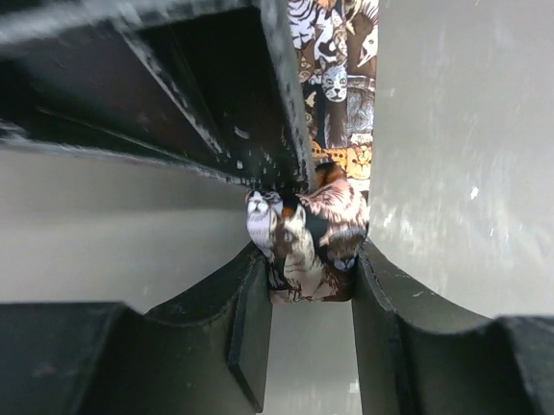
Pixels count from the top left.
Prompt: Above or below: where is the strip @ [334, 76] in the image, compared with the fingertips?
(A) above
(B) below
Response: A

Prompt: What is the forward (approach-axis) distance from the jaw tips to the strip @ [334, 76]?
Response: 0.4 in

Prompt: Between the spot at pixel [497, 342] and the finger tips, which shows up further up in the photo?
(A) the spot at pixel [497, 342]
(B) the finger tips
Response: B

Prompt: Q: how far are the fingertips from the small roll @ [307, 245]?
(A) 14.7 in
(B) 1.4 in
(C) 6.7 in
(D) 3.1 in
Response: B

